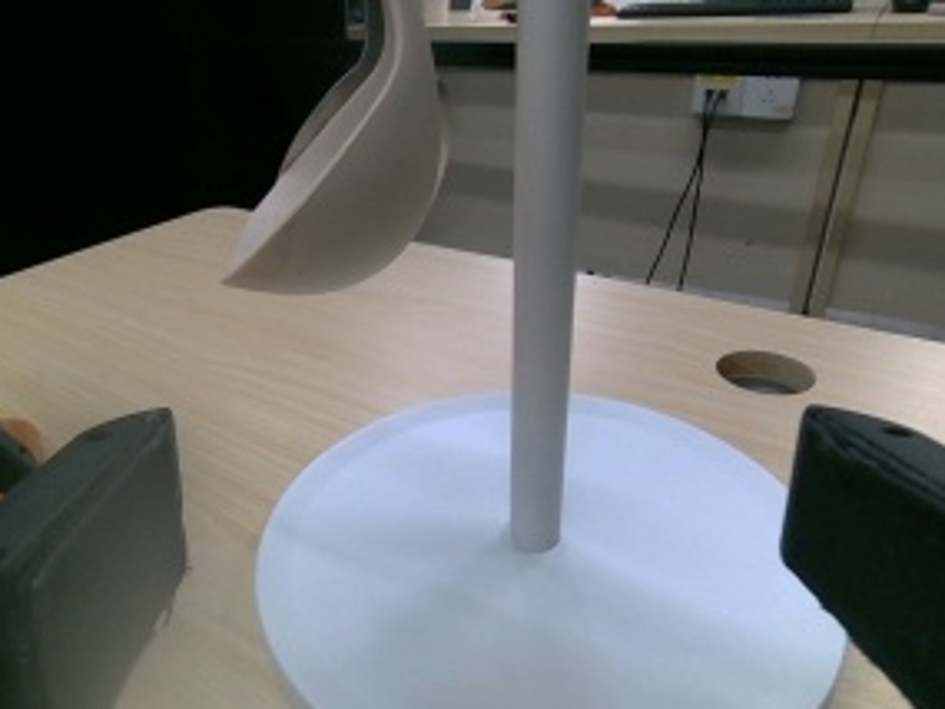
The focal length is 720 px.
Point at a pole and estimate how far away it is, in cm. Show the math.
Pixel: (548, 263)
Edge pixels: (515, 274), (575, 277)
Size in pixels = sqrt((575 - 515)^2 + (277 - 274)^2) = 60 px
Physical size ≈ 1.8 cm
Distance = focal length * physical size / size in pixels = 720 * 1.8 / 60 = 21.6 cm
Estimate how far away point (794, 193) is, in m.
1.312
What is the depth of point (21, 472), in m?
0.287
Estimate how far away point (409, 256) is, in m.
0.565
